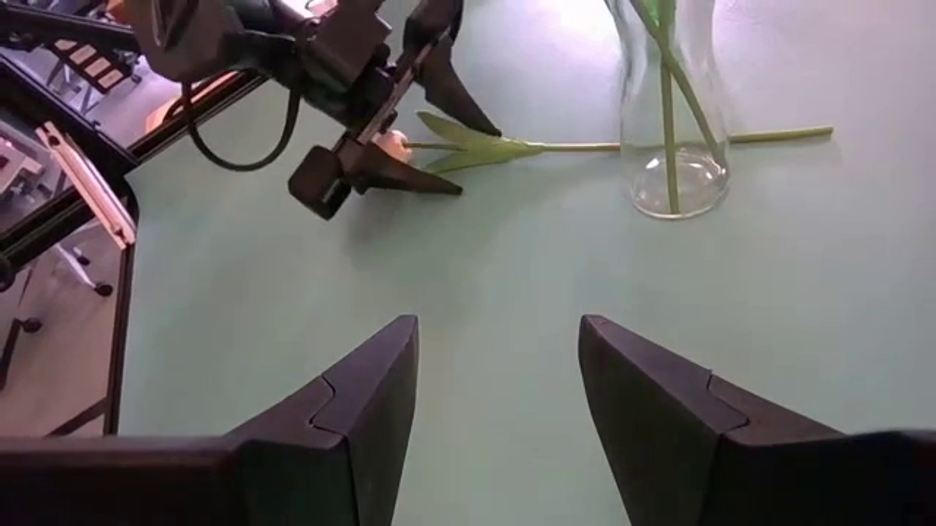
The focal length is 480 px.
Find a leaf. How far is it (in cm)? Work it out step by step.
Pixel: (446, 129)
Endpoints: (421, 121), (488, 144)
Apparent size = sqrt((488 - 421)^2 + (144 - 121)^2) = 71 px
Actual size ≈ 5.6 cm
Distance from the camera = focal length * actual size / apparent size = 480 * 5.6 / 71 = 37.9 cm
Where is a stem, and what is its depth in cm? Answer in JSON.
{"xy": [674, 209], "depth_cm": 26.9}
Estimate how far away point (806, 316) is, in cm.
21.4
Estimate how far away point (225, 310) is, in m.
0.377
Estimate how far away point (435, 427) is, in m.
0.255
